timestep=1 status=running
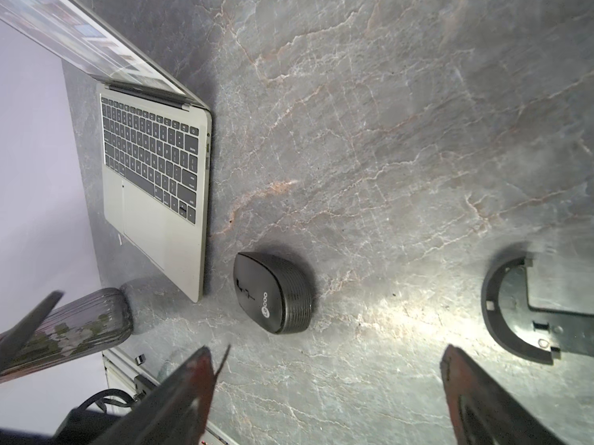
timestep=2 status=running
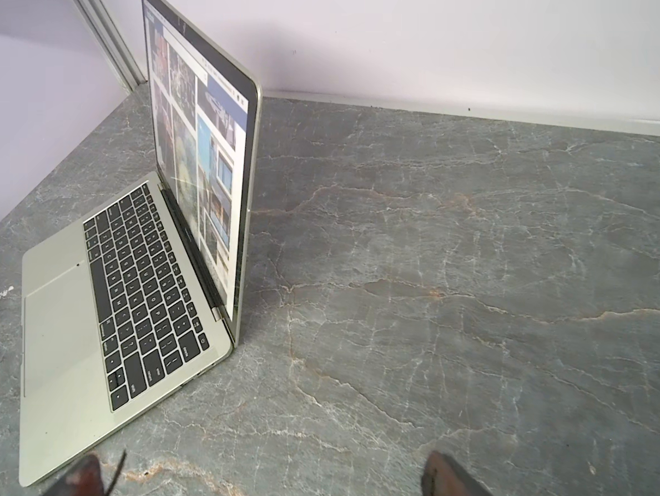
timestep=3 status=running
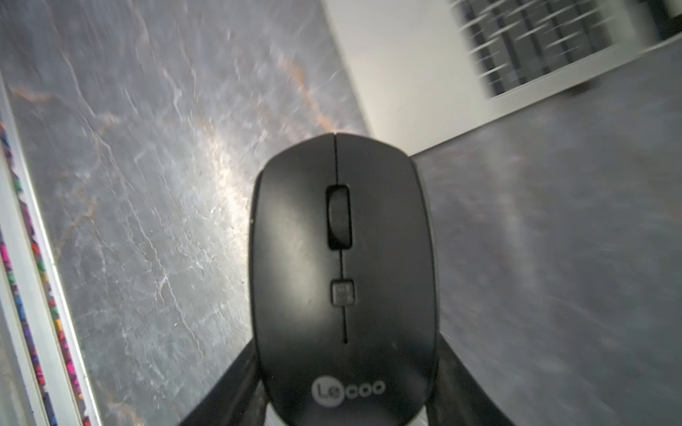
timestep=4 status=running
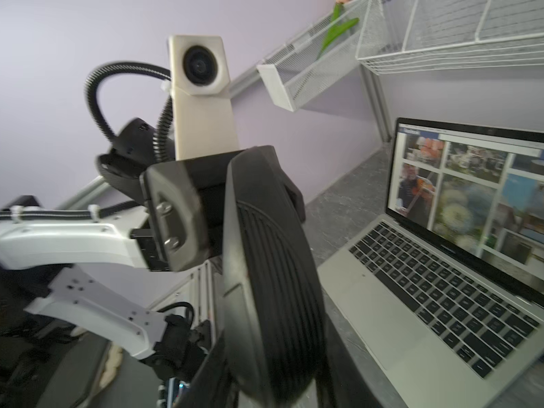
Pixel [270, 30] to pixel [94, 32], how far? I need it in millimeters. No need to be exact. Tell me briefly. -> About 399 mm apart.
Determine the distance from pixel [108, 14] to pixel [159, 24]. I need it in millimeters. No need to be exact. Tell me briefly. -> 99 mm or so.
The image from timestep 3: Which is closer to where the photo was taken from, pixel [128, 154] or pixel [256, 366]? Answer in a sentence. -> Pixel [256, 366] is the nearer one.
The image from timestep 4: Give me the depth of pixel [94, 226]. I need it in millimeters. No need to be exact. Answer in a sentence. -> The camera is 262 mm from pixel [94, 226].
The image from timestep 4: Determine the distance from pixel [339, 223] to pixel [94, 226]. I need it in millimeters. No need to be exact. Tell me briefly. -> Estimated: 496 mm.
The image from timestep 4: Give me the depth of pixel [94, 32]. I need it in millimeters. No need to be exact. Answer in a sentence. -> I'd estimate 494 mm.
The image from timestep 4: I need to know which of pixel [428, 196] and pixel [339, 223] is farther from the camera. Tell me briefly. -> Pixel [339, 223], by depth.
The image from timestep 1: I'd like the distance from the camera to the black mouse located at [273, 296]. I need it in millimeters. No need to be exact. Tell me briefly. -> Approximately 217 mm.
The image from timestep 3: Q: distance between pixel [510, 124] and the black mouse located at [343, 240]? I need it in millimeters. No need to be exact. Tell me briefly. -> About 191 mm.
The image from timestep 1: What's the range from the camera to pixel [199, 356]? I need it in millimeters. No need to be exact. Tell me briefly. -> Depth: 93 mm.
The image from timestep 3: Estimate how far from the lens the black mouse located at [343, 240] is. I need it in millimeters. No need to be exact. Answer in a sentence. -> The black mouse located at [343, 240] sits about 75 mm away.
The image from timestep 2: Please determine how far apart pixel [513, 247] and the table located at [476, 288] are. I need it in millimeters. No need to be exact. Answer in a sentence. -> It's about 46 mm.
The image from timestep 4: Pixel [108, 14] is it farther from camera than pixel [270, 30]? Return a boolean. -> False
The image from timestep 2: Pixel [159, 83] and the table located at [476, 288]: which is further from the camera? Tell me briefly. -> Pixel [159, 83], I'd say.
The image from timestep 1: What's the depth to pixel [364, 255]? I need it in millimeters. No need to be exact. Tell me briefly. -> Estimated at 190 mm.
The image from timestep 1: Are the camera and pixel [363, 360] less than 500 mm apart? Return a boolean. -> True
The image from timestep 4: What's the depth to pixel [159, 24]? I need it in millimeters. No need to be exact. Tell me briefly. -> 518 mm, roughly.
